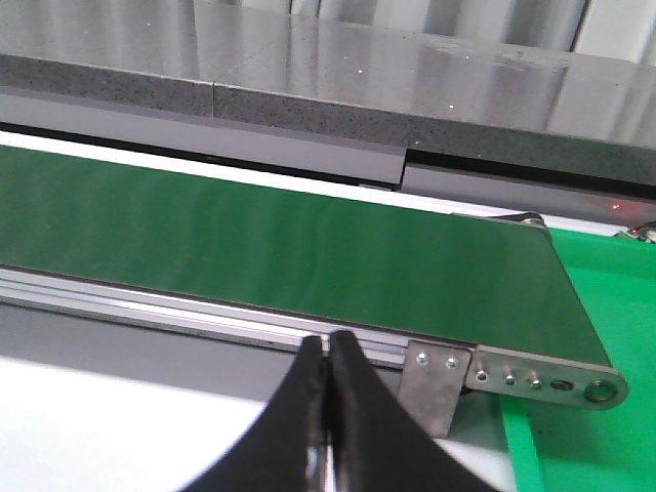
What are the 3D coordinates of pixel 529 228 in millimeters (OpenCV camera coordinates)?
(159, -5, 393)

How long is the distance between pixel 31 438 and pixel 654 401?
0.39 metres

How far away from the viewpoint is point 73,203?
0.35 metres

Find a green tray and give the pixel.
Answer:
(601,327)

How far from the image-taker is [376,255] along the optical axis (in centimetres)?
33.7

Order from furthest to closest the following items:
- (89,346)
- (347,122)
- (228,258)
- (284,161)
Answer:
(284,161) > (347,122) > (89,346) > (228,258)

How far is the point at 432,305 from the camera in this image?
29.6 cm

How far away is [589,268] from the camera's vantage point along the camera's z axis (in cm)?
47.6

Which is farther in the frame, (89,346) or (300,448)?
(89,346)

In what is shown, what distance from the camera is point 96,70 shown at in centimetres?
54.8

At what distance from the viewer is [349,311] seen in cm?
28.5

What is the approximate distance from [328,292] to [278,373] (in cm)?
7.6

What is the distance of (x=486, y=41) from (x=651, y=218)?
0.59m

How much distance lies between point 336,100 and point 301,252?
262 millimetres

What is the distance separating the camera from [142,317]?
0.29 meters

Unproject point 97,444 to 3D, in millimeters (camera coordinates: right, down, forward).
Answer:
(-123, 114, 277)

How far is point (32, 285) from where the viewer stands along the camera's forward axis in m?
0.29

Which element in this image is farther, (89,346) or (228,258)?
(89,346)
